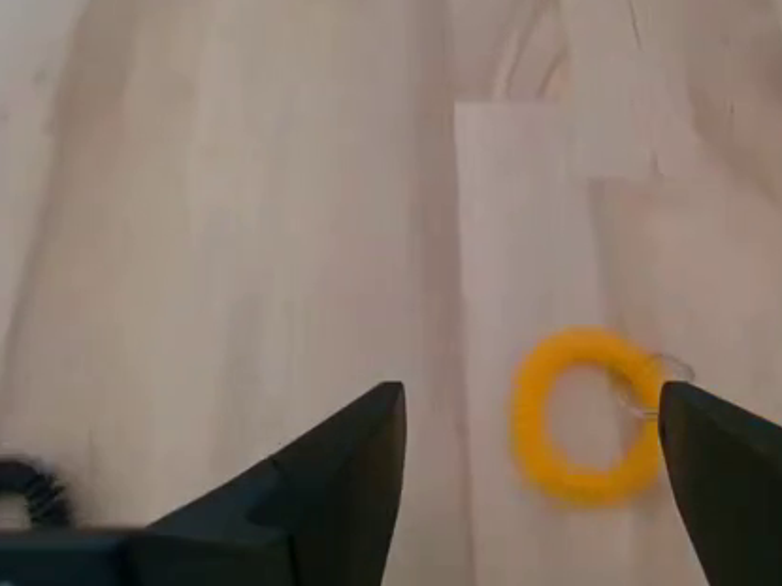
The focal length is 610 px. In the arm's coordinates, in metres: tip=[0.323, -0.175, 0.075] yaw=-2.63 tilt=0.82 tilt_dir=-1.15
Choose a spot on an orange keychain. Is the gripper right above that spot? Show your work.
Orange keychain: at (579, 483)
Where the gripper would land: (493, 491)
Gap right in the picture ≈ 0.025 m
Gap up in the picture ≈ 0.002 m
Picture right, in the arm's axes = (cos(yaw), sin(yaw)) = (cos(-2.63), sin(-2.63)) = (-0.872, -0.490)
Picture up, in the arm's axes = (-sin(yaw), cos(yaw)) = (0.490, -0.872)
Move = gap right · picture right + gap up · picture up = 0.025 · (-0.872, -0.490) + 0.002 · (0.490, -0.872) = (-0.021, -0.014) m
Target = tip + move = (0.323, -0.175) + (-0.021, -0.014) = (0.302, -0.189) m
Distance to move = √((-0.021)² + (-0.014)²) = 0.025 m
Lined up (within 0.02 m)? 0.025 ≥ 0.02, so no
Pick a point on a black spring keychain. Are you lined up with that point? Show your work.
Black spring keychain: at (0, 473)
Where the gripper would land: (493, 491)
Gap right in the picture ≈ -0.137 m
Gap up in the picture ≈ 0.001 m
Picture right, in the arm's axes = (cos(yaw), sin(yaw)) = (cos(-2.63), sin(-2.63)) = (-0.872, -0.490)
Picture up, in the arm's axes = (-sin(yaw), cos(yaw)) = (0.490, -0.872)
Move = gap right · picture right + gap up · picture up = -0.137 · (-0.872, -0.490) + 0.001 · (0.490, -0.872) = (0.120, 0.066) m
Target = tip + move = (0.323, -0.175) + (0.120, 0.066) = (0.443, -0.109) m
Distance to move = √(0.120² + 0.066²) = 0.137 m
Lined up (within 0.02 m)? 0.137 ≥ 0.02, so no
